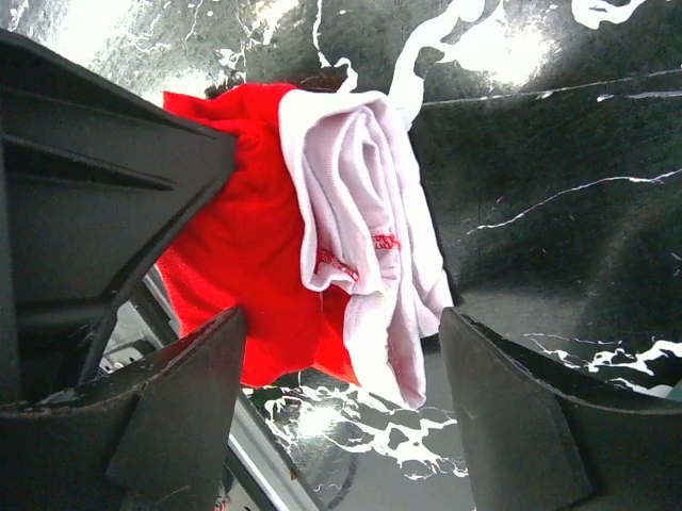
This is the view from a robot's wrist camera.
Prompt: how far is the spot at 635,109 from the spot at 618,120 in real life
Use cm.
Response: 0.4 centimetres

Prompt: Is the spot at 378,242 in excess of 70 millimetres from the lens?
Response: yes

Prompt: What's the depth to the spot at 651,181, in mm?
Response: 115 millimetres

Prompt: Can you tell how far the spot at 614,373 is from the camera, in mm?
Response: 146 millimetres

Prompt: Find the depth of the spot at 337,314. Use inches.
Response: 6.1 inches

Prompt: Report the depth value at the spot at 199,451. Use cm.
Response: 10.3 centimetres

